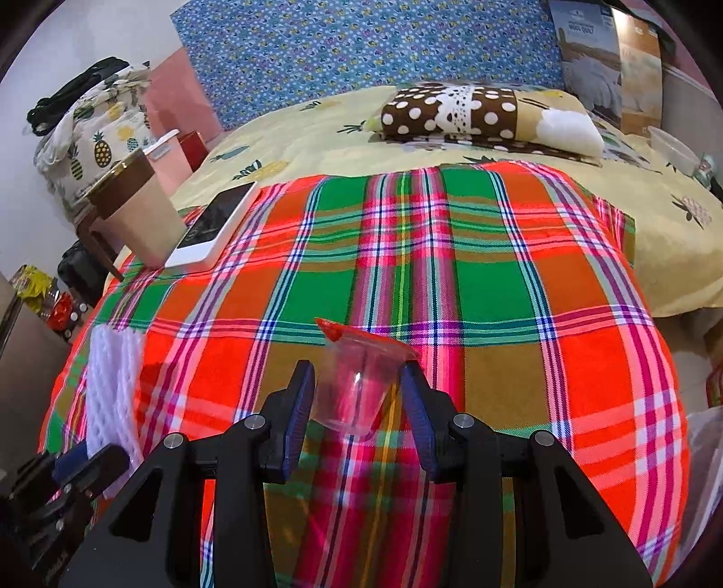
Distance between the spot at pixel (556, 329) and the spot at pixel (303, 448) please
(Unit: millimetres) about 143 mm
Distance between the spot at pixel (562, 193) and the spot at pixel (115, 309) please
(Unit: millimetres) about 481 mm
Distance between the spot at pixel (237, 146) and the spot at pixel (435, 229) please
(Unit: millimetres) about 946 mm
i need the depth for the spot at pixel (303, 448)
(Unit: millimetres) about 120 mm
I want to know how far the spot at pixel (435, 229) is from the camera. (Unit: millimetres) about 177 mm
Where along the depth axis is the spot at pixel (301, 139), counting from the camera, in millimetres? about 661 mm
